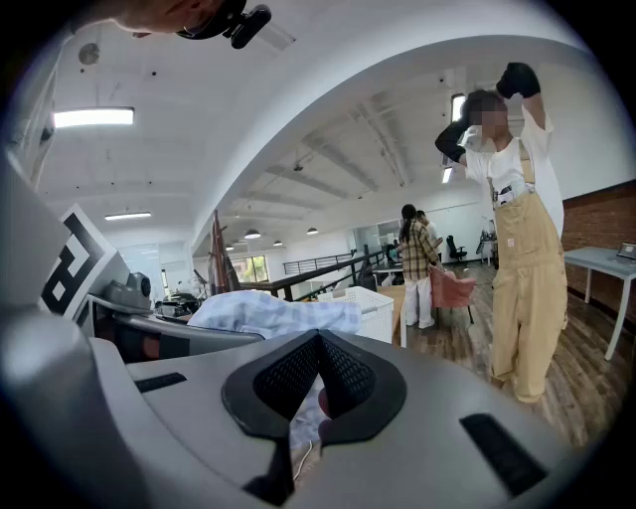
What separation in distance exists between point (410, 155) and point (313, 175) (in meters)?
2.974

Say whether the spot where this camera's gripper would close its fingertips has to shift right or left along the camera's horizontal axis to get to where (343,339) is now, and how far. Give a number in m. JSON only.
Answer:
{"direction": "right", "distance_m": 0.023}

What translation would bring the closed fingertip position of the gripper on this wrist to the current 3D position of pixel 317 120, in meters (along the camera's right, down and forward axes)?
(-0.007, -1.025, 0.753)

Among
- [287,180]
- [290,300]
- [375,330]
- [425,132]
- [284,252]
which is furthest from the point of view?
[284,252]

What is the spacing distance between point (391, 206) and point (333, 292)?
6.007 metres

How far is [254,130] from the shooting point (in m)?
1.186

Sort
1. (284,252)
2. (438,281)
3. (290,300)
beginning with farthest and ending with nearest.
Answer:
(284,252) → (438,281) → (290,300)

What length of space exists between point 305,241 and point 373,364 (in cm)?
663.7

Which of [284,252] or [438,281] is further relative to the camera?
[284,252]

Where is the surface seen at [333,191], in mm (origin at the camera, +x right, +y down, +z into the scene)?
(531, -2485, 5432)

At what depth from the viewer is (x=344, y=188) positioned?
5.576m

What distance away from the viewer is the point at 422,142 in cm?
279.1

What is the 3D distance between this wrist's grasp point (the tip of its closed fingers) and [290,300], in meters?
1.315

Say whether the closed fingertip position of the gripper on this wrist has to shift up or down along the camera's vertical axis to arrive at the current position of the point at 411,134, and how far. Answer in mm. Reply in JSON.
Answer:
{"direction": "up", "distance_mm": 2868}

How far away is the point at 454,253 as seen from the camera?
4.132m

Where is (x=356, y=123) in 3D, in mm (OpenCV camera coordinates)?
(723, -2613, 2343)

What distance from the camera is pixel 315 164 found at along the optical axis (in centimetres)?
380.1

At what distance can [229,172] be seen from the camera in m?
1.571

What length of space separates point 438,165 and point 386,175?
185.4 cm

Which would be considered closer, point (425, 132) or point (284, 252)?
point (425, 132)

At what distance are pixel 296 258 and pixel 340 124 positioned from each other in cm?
523.8

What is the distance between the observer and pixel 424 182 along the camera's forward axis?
4743 millimetres

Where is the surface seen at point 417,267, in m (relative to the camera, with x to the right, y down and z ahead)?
(1.220, 0.138, 1.670)

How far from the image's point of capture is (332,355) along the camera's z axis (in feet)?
0.288

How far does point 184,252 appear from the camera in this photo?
389.1cm

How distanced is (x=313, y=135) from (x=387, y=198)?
13.763 ft

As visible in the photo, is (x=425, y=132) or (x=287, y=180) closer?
(x=425, y=132)
